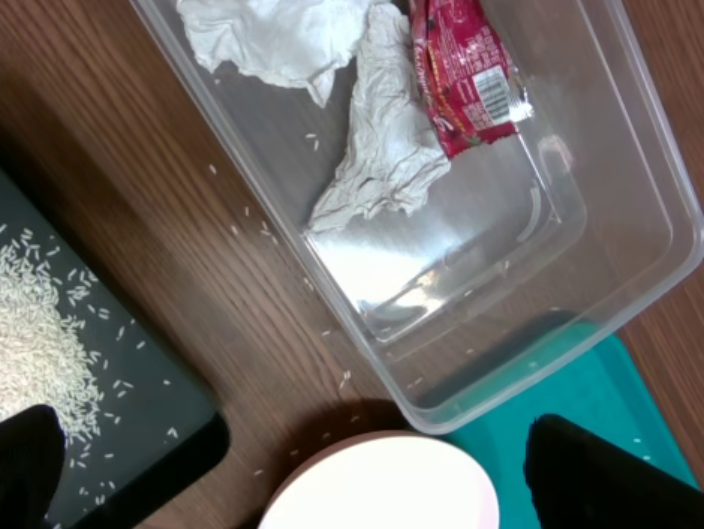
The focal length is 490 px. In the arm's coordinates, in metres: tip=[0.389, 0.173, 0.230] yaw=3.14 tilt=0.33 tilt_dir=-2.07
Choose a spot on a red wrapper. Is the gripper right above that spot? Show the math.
Red wrapper: pixel (463, 63)
Spot straight below the gripper: (239, 251)
Gap right in the image: about 0.128 m
Gap up in the image: about 0.114 m
Image right, in the arm's axes = (cos(yaw), sin(yaw)) = (cos(3.14), sin(3.14)) = (-1.000, 0.002)
Image up, in the arm's axes = (-sin(yaw), cos(yaw)) = (-0.002, -1.000)
Move = gap right * image right + gap up * image up = 0.128 * (-1.000, 0.002) + 0.114 * (-0.002, -1.000) = (-0.128, -0.114) m
Goal = tip + move = (0.389, 0.173) + (-0.128, -0.114) = (0.261, 0.059) m
Length of the move = sqrt((-0.128)^2 + (-0.114)^2) = 0.171 m
Lined up (within 0.02 m)? 0.171 >= 0.02, so no
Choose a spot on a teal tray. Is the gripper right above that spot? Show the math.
Teal tray: pixel (592, 393)
Spot straight below the gripper: (239, 251)
Gap right in the image: about 0.274 m
Gap up in the image: about -0.116 m
Image right, in the arm's axes = (cos(yaw), sin(yaw)) = (cos(3.14), sin(3.14)) = (-1.000, 0.002)
Image up, in the arm's axes = (-sin(yaw), cos(yaw)) = (-0.002, -1.000)
Move = gap right * image right + gap up * image up = 0.274 * (-1.000, 0.002) + (-0.116) * (-0.002, -1.000) = (-0.274, 0.117) m
Goal = tip + move = (0.389, 0.173) + (-0.274, 0.117) = (0.115, 0.290) m
Length of the move = sqrt((-0.274)^2 + 0.117^2) = 0.298 m
Lined up (within 0.02 m)? 0.298 >= 0.02, so no
